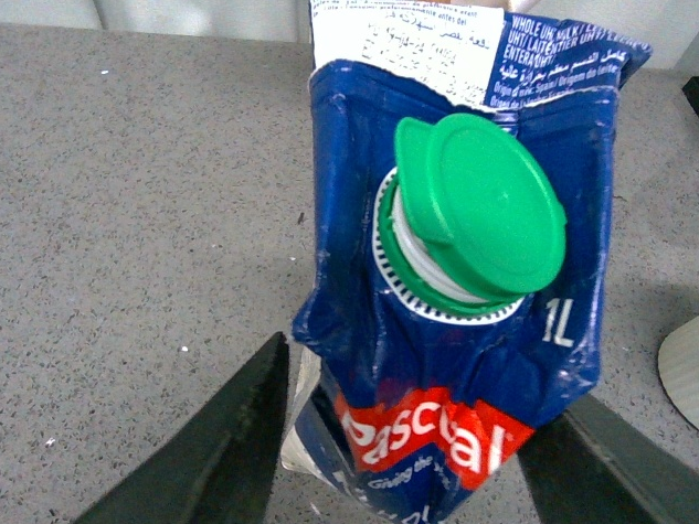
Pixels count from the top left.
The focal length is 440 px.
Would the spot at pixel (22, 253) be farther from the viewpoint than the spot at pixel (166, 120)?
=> no
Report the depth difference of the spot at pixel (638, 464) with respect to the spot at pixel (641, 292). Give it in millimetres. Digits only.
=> -241
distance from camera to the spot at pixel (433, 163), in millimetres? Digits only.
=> 66
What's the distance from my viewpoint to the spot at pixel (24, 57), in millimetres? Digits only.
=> 381
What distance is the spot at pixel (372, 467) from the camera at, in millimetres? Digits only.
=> 83
